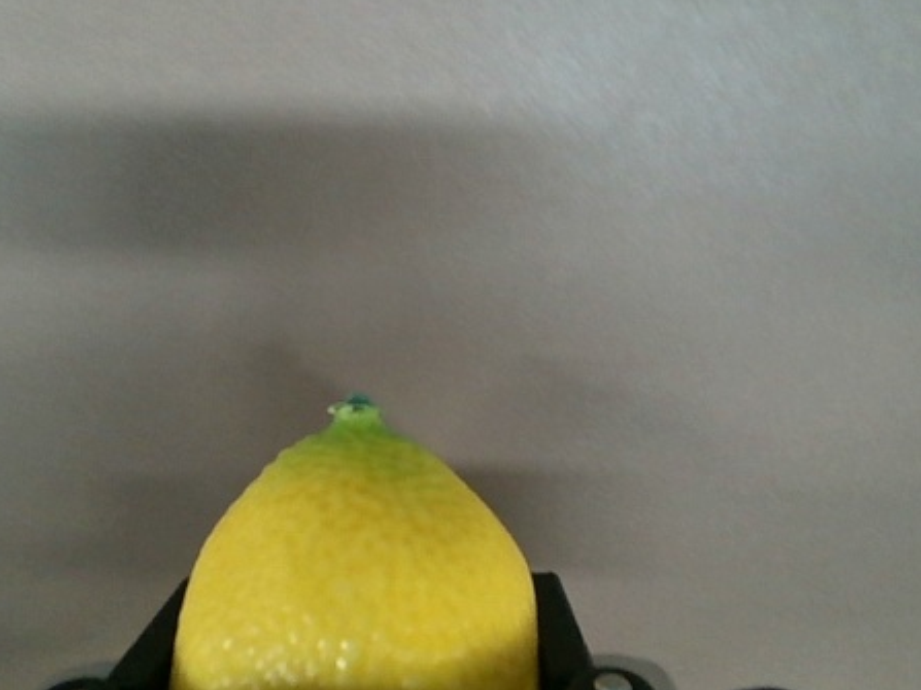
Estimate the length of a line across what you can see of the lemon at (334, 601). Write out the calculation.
Physical size ≈ 5.4 cm
Edges: (184, 601), (532, 601)
Size in the image = 532 - 184 = 348 px
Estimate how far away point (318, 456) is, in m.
0.14
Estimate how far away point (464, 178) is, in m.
0.17
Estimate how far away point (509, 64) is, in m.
0.17
